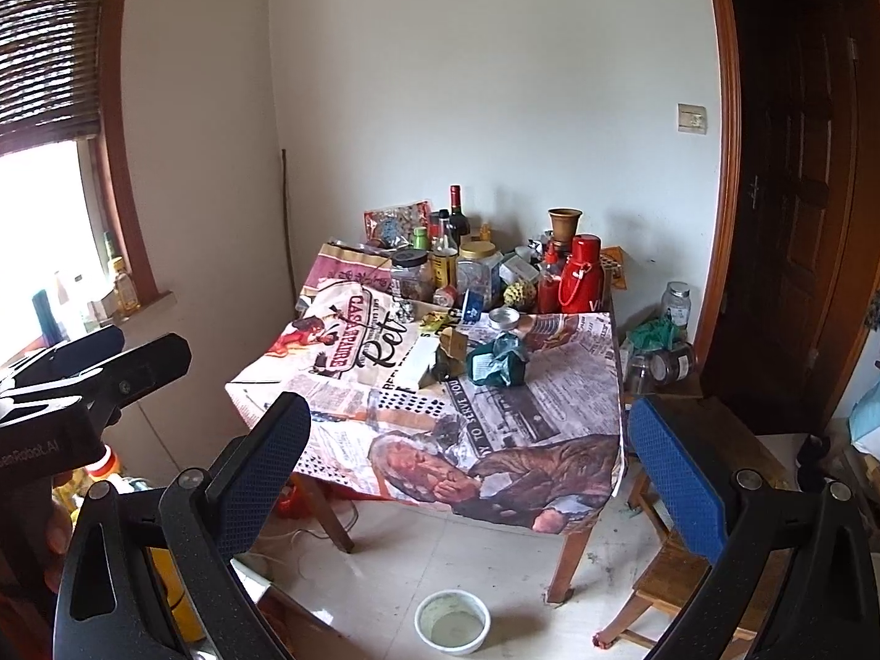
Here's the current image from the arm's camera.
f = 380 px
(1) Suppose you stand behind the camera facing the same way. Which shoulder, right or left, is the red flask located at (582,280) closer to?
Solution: Right
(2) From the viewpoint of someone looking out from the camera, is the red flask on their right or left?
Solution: Right
